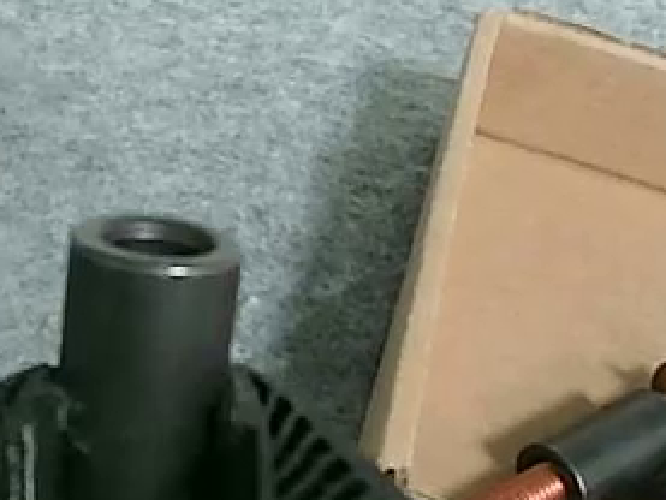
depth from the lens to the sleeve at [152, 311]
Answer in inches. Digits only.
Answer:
5
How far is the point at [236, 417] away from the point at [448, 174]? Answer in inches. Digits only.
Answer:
5
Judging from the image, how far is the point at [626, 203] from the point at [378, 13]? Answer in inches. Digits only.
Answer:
4
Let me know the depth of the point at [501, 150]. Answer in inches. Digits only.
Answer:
13
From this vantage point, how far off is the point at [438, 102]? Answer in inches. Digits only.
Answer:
13
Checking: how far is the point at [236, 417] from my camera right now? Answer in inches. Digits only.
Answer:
5
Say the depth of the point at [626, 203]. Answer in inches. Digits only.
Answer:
12
